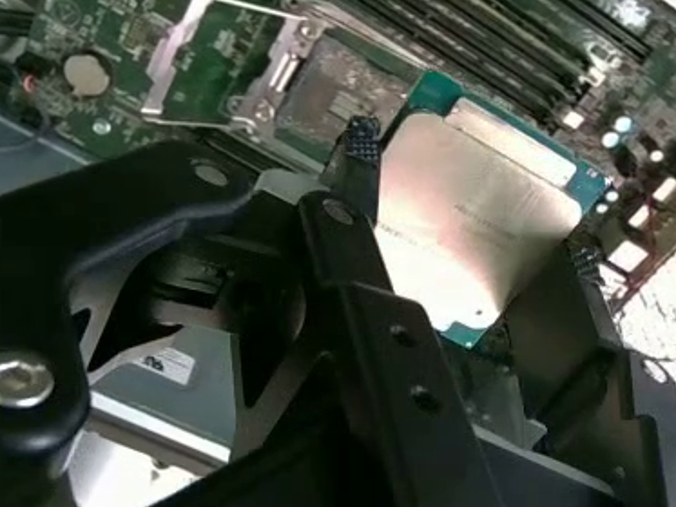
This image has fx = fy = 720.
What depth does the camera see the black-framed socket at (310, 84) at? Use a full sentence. The depth of the black-framed socket at (310, 84) is 34.1 cm.
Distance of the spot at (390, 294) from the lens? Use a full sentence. From where the picture was taken, the spot at (390, 294) is about 9.5 cm away.
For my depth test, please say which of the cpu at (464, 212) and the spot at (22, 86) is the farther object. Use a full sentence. In terms of distance to the camera, between the cpu at (464, 212) and the spot at (22, 86) the larger belongs to the spot at (22, 86).
